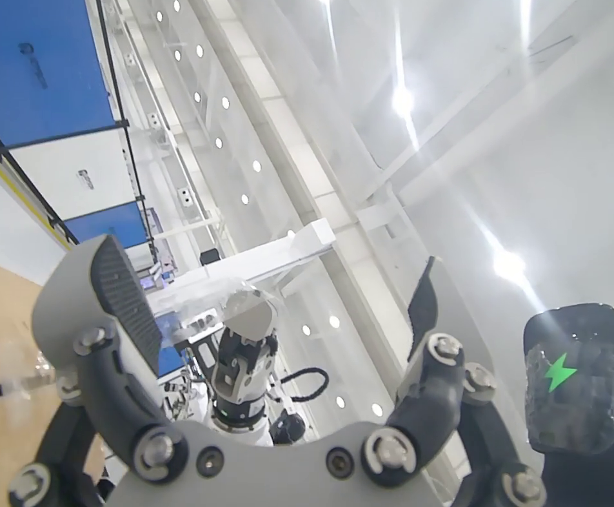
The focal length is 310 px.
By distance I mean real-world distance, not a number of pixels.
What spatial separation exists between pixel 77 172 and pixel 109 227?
4.573 ft

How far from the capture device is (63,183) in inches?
115.68

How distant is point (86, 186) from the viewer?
10.365ft

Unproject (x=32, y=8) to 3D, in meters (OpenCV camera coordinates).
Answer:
(-1.644, -1.478, 1.542)

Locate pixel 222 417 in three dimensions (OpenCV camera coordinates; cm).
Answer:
(-9.4, 18.4, 33.9)

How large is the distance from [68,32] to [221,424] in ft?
8.686

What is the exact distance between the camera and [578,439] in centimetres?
36.7

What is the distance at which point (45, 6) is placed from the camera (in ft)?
5.163

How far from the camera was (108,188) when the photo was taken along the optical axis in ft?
11.084

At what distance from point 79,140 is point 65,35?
3.351 feet

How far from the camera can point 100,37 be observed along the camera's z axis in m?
2.052

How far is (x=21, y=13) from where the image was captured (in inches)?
60.30

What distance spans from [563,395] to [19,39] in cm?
292.7

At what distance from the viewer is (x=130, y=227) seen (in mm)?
4448

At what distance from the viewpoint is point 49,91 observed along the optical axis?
6.705ft

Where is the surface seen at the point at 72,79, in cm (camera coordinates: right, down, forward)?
(-177.3, -131.9, 206.9)
